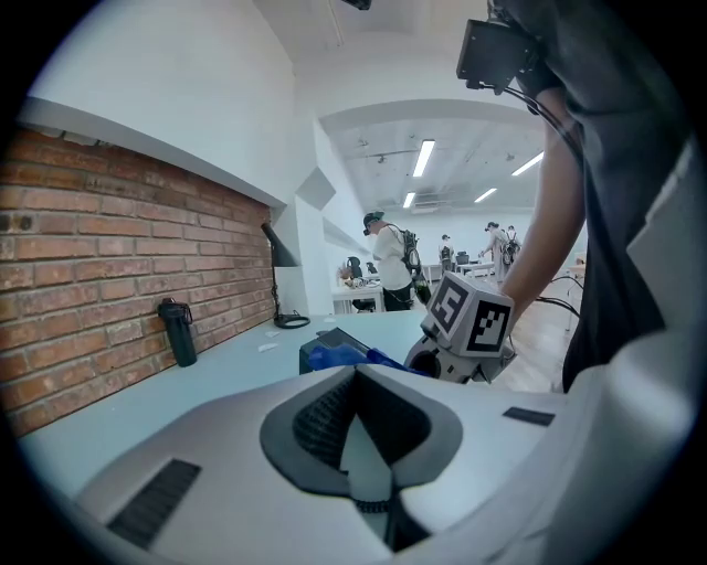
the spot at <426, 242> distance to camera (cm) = 513
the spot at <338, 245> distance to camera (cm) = 257
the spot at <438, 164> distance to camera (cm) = 341
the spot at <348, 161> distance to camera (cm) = 325
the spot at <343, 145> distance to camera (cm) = 272
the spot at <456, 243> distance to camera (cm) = 494
